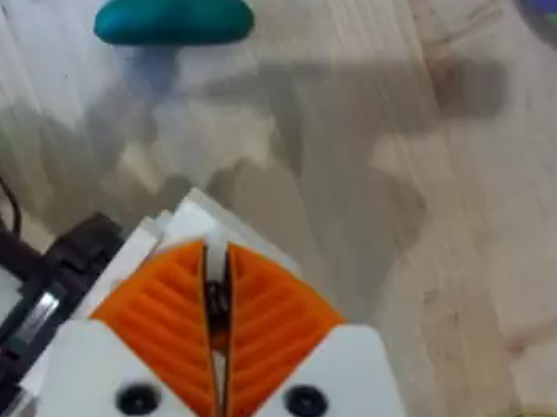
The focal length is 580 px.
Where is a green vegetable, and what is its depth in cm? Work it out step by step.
Pixel: (176, 15)
Opposite edges: (96, 15), (252, 15)
Apparent size = 252 − 96 = 156 px
Real size ≈ 9.0 cm
Depth = focal length × real size / apparent size = 580 × 9.0 / 156 = 33.5 cm
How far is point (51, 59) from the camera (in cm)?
36.8
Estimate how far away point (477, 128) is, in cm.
34.3
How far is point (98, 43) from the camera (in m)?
0.362
